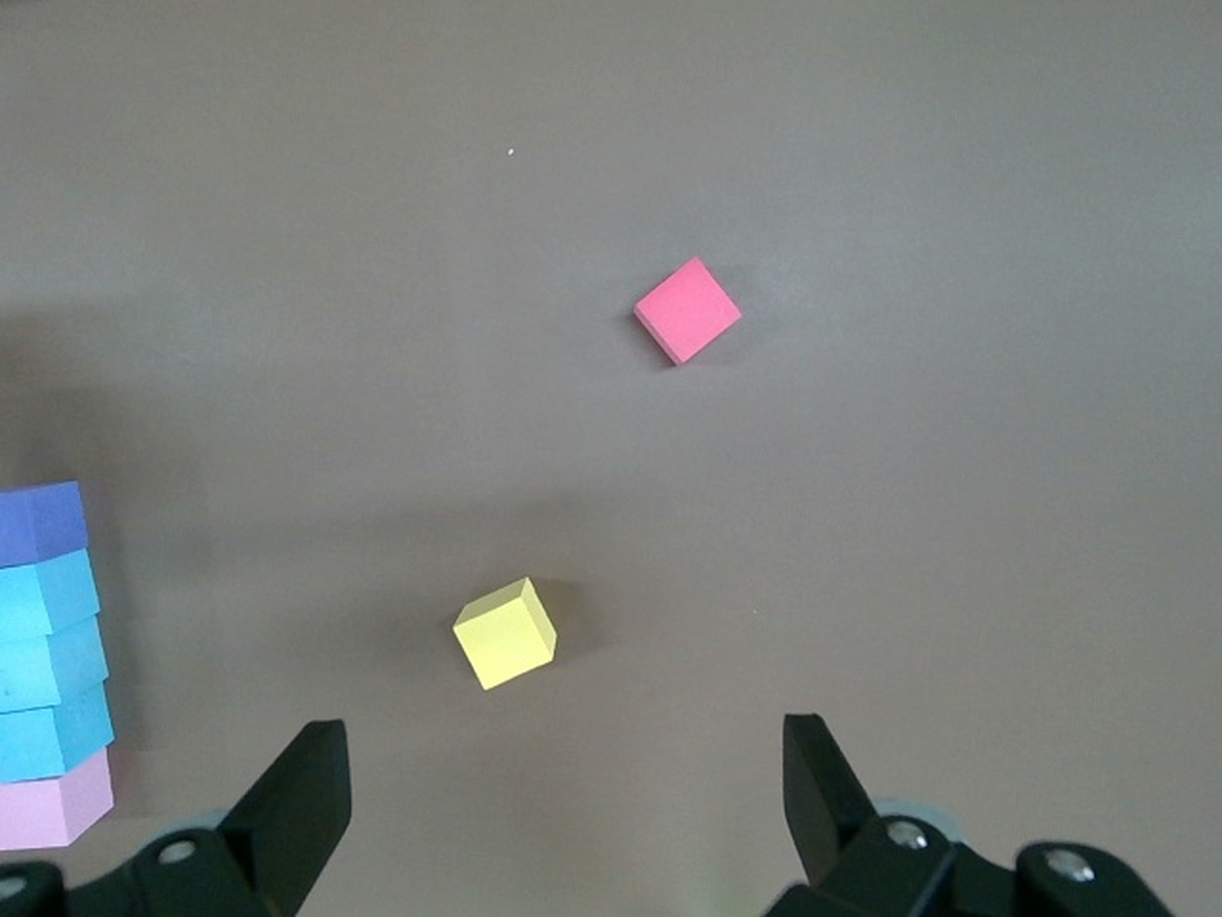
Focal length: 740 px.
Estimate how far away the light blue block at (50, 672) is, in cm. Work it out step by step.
Physical span ≈ 5.8 cm
Endpoints: (40, 636), (59, 702)
Span in the image = √((59 − 40)² + (702 − 636)²) = 69 px
Distance from the camera = focal length × physical span / span in the image = 740 × 5.8 / 69 = 62.2 cm
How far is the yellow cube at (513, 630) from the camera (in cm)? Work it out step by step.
Physical span ≈ 7.1 cm
Endpoints: (466, 654), (544, 615)
Span in the image = √((544 − 466)² + (654 − 615)²) = 87 px
Distance from the camera = focal length × physical span / span in the image = 740 × 7.1 / 87 = 60.4 cm
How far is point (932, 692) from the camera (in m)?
0.662
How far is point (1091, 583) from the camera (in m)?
0.650
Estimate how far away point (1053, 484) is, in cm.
64.0
